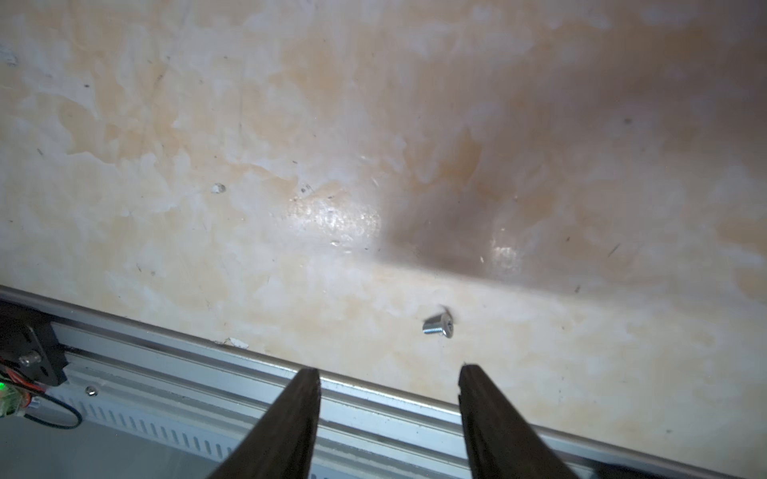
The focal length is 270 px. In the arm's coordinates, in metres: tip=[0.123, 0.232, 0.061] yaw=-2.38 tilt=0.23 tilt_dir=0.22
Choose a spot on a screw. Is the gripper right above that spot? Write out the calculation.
Screw: pixel (438, 323)
Where the gripper would land: (407, 298)
Offset right in the picture ~ 0.018 m
Offset up in the picture ~ -0.012 m
Picture right, in the arm's axes = (cos(yaw), sin(yaw)) = (cos(-2.38), sin(-2.38)) = (-0.724, -0.690)
Picture up, in the arm's axes = (-sin(yaw), cos(yaw)) = (0.690, -0.724)
Move = offset right * picture right + offset up * picture up = 0.018 * (-0.724, -0.690) + (-0.012) * (0.690, -0.724) = (-0.021, -0.004) m
Goal = tip + move = (0.123, 0.232) + (-0.021, -0.004) = (0.102, 0.228) m
Distance to move = sqrt((-0.021)**2 + (-0.004)**2) = 0.021 m
Lined up (within 0.02 m)? 0.021 >= 0.02, so no
